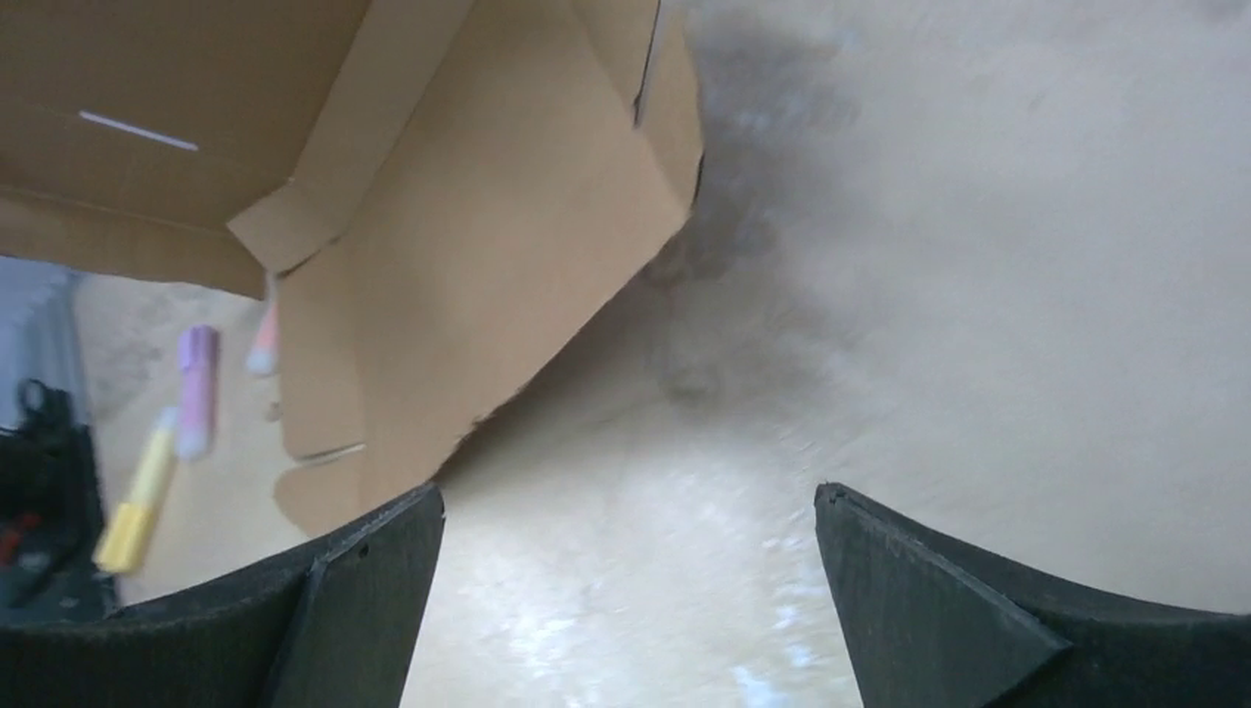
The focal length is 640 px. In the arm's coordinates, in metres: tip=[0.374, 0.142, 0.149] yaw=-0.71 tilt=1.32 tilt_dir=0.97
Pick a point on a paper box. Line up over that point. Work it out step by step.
Paper box: at (424, 154)
Where the gripper would land: (765, 570)
Gap right in the image ≈ -0.176 m
Gap up in the image ≈ 0.249 m
Image right, in the arm's axes = (cos(yaw), sin(yaw)) = (cos(-0.71), sin(-0.71)) = (0.758, -0.652)
Image up, in the arm's axes = (-sin(yaw), cos(yaw)) = (0.652, 0.758)
Move = gap right × image right + gap up × image up = -0.176 × (0.758, -0.652) + 0.249 × (0.652, 0.758) = (0.029, 0.303) m
Goal = tip + move = (0.374, 0.142) + (0.029, 0.303) = (0.403, 0.445) m
Length of the move = √(0.029² + 0.303²) = 0.304 m
Lined up to begin with (within 0.02 m)? 0.304 ≥ 0.02, so no
